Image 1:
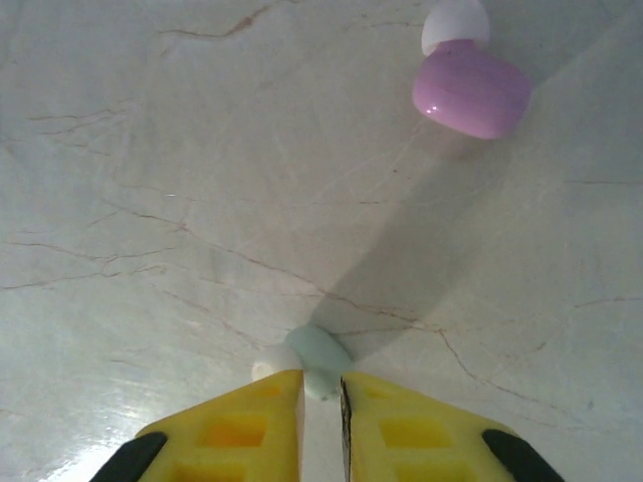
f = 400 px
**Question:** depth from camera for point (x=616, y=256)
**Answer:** About 0.084 m.

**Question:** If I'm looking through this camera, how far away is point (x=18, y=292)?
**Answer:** About 0.146 m.

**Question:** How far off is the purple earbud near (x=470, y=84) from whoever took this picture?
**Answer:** About 0.070 m.

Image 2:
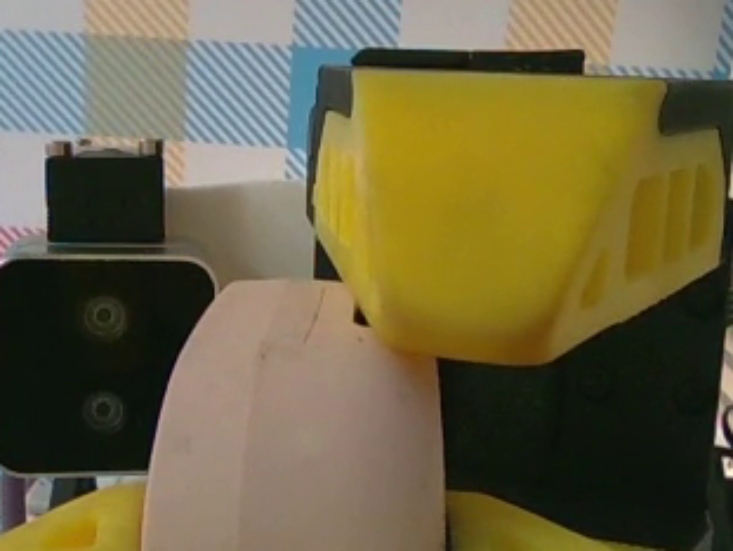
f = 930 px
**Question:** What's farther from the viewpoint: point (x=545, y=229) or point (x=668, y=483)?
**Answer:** Point (x=668, y=483).

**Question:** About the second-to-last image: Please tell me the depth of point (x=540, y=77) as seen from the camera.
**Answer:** About 0.078 m.

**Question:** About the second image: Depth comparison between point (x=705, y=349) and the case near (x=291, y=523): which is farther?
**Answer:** Point (x=705, y=349).

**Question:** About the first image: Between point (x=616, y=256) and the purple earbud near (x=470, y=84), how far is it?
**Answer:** About 0.051 m.

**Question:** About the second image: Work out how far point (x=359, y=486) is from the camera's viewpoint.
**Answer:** About 0.081 m.

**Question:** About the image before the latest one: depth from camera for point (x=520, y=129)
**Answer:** About 0.082 m.

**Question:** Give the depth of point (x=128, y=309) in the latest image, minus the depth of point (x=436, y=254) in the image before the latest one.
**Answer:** 0.069 m.

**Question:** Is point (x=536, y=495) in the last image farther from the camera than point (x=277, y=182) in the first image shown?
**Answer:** Yes.

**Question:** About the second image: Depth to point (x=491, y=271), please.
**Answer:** About 0.086 m.

